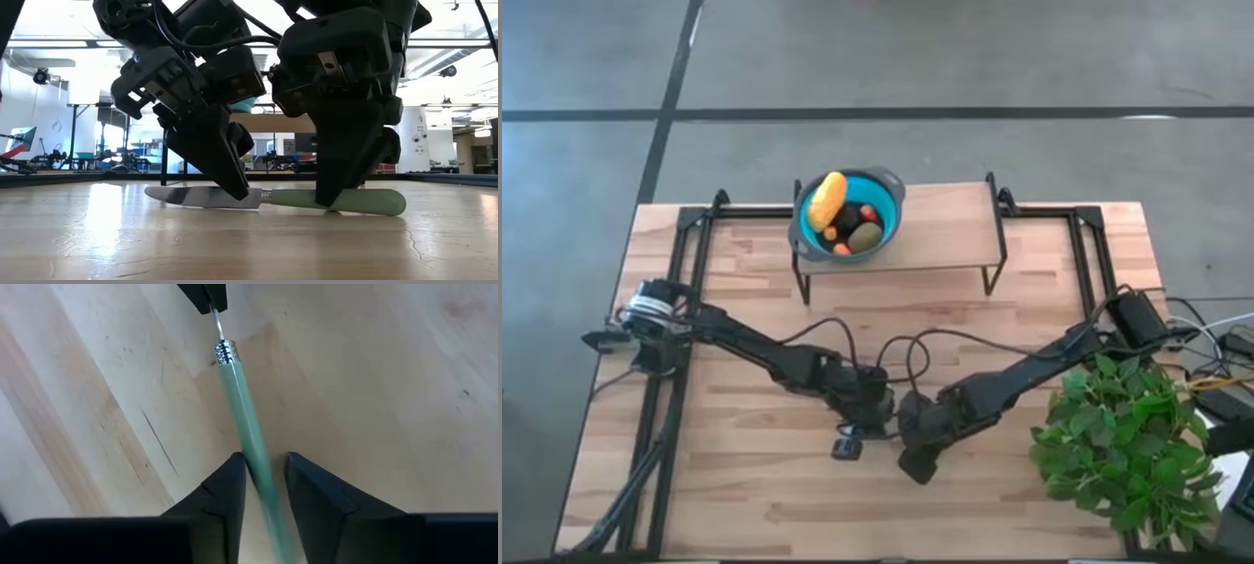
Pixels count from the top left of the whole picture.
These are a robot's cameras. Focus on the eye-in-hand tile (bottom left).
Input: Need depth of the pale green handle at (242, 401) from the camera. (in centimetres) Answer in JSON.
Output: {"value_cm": 9.6}
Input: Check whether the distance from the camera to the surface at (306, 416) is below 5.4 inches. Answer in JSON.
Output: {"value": true}
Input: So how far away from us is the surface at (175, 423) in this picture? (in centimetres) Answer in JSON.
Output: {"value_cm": 12.0}
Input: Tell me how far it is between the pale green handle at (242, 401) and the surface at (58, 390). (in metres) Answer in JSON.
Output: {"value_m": 0.112}
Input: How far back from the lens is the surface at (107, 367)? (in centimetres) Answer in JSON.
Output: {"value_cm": 12.8}
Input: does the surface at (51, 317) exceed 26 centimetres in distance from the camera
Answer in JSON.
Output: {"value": false}
